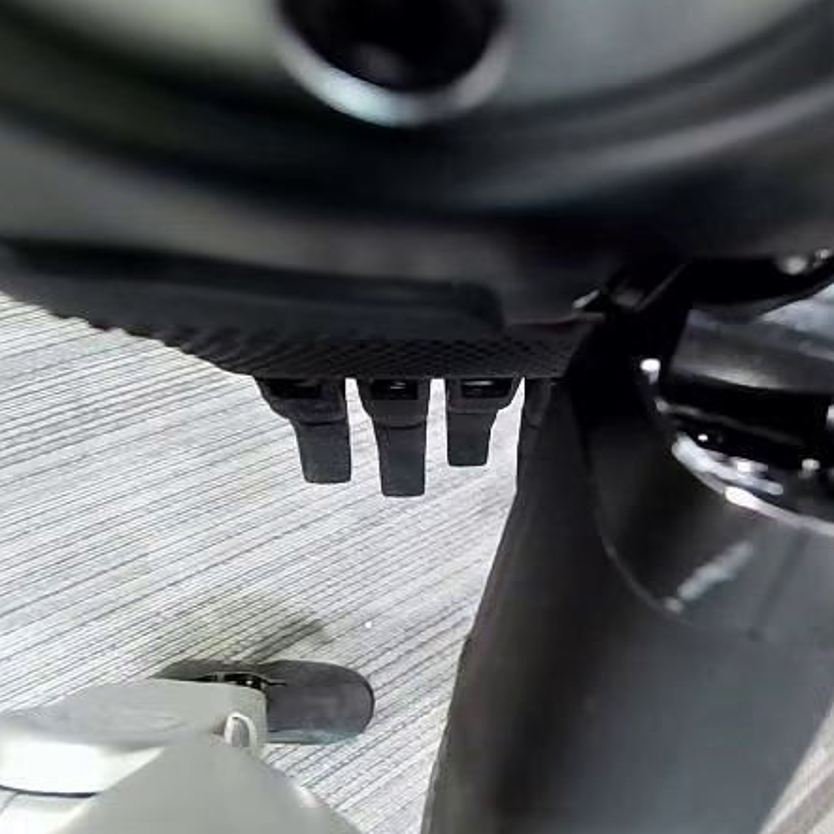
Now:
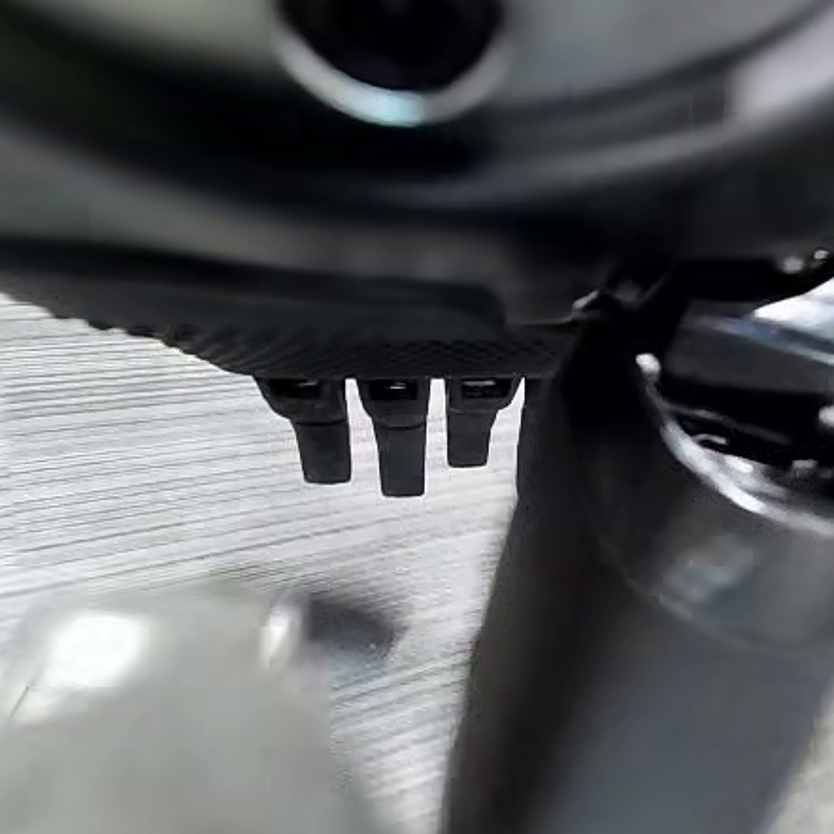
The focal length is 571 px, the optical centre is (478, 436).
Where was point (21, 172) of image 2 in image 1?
on the gripper
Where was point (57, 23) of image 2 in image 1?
on the gripper
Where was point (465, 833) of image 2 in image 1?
on the gripper
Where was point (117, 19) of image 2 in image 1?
on the gripper
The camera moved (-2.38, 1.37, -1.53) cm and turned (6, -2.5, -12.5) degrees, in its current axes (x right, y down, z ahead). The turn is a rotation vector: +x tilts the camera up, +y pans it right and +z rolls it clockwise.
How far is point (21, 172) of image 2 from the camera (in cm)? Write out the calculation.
Same point in image 1: it moves with the camera, so can't triangulate
Depth ≈ 5.3 cm
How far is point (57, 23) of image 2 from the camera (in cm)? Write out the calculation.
Same point in image 1: it moves with the camera, so can't triangulate
Depth ≈ 4.4 cm
